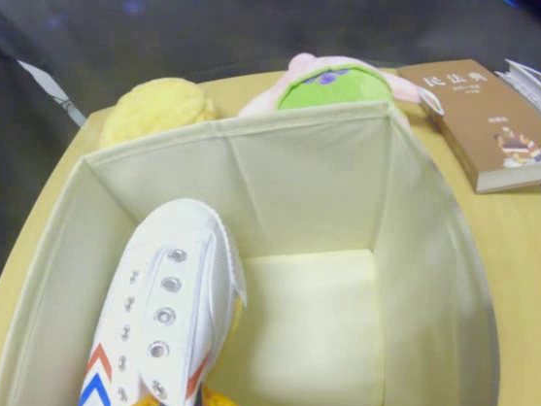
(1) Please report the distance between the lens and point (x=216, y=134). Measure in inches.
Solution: About 7.3 inches.
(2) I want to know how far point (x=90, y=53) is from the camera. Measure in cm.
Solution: That's 59.5 centimetres.
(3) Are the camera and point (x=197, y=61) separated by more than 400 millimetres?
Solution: yes
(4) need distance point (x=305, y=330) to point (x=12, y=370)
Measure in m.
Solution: About 0.222 metres.
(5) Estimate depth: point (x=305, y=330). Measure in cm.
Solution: It's 25.0 centimetres away.
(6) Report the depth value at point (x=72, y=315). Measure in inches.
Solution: Estimated at 5.7 inches.
